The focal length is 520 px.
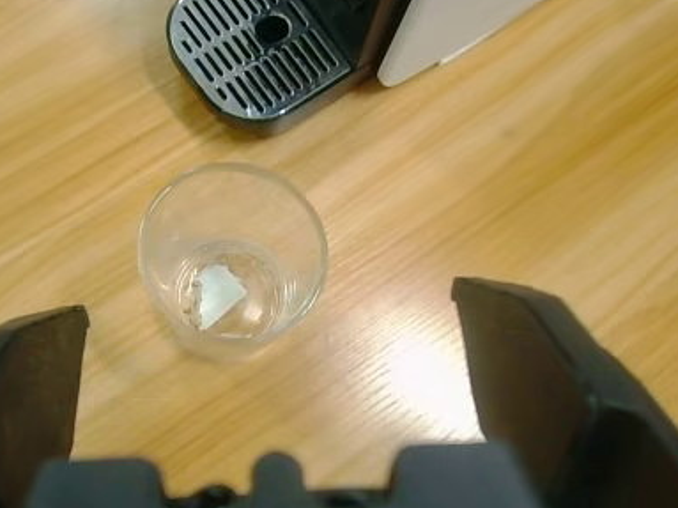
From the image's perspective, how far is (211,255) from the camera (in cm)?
27.7

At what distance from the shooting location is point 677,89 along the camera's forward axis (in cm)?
38.3

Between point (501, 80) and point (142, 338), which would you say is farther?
point (501, 80)

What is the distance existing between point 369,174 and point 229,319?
115 mm

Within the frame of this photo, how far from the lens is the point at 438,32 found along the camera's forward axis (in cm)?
30.3

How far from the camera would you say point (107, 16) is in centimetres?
30.4

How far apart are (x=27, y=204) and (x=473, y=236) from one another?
24.3 centimetres

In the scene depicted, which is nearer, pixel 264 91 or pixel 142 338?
pixel 142 338

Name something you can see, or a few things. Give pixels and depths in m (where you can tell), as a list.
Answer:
- wooden table (604, 154): 0.355 m
- clear glass tumbler (234, 261)

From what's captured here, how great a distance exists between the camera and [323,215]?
0.301 m

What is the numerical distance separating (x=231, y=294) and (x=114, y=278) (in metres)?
0.061

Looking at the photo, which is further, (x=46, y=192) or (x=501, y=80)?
(x=501, y=80)

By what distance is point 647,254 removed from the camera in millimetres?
342

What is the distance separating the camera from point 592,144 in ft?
1.166

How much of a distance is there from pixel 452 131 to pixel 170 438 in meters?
0.236

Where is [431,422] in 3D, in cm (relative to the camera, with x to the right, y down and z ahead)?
(5.0, 9.0, 28.0)

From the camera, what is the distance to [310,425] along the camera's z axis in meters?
0.264

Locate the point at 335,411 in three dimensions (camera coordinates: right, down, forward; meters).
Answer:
(-0.001, 0.082, 0.269)
